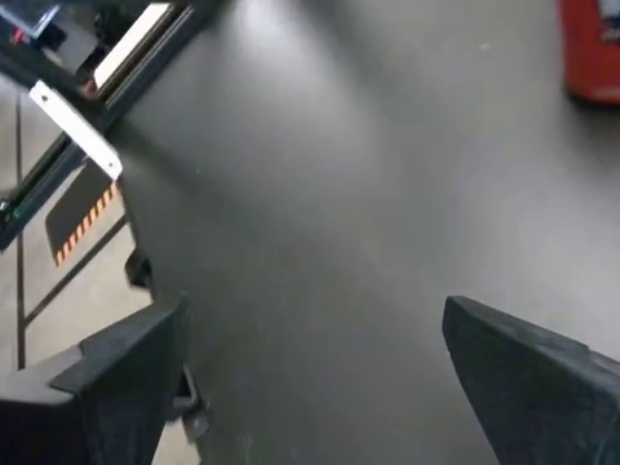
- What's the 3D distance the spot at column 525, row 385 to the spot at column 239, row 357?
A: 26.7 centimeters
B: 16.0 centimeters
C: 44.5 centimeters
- A: 26.7 centimeters
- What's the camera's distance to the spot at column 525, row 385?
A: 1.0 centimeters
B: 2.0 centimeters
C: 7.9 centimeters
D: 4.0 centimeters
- C: 7.9 centimeters
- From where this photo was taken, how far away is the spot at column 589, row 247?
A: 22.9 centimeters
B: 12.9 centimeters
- A: 22.9 centimeters
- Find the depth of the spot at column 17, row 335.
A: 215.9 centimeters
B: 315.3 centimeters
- A: 215.9 centimeters
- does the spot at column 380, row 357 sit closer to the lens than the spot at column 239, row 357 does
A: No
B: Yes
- B: Yes
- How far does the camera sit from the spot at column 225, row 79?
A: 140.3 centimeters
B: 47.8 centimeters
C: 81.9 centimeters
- B: 47.8 centimeters
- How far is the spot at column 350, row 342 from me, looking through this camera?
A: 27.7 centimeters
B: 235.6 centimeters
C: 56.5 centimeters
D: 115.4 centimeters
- A: 27.7 centimeters
